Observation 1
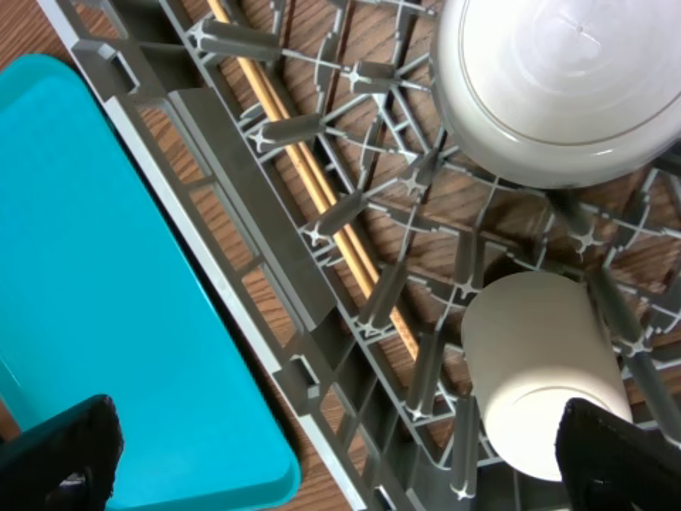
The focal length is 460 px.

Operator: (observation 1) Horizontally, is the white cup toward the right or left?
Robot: Right.
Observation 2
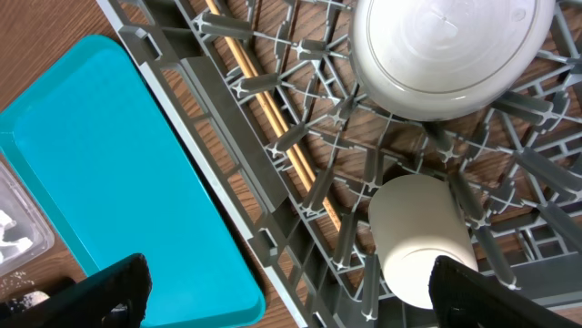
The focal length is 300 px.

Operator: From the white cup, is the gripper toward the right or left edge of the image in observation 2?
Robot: Left.
